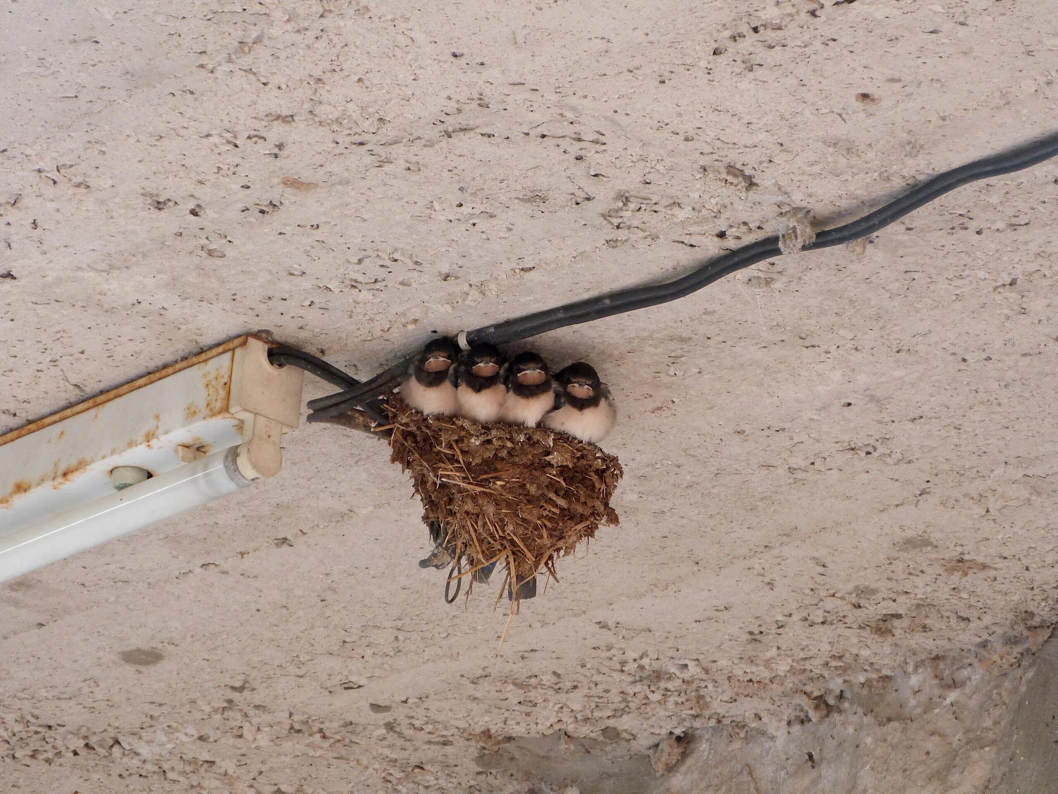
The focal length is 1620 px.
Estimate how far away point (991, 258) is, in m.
0.91
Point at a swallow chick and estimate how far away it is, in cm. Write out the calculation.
Position in the image: (582, 405)
Edges: (570, 364), (592, 443)
Span in pixels = sqrt((592 - 570)**2 + (443 - 364)**2) = 82 px
Physical span ~ 5.0 cm
Distance = focal length * physical span / span in pixels = 1620 * 5.0 / 82 = 98.8 cm
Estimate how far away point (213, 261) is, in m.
0.92
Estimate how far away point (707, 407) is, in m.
1.03
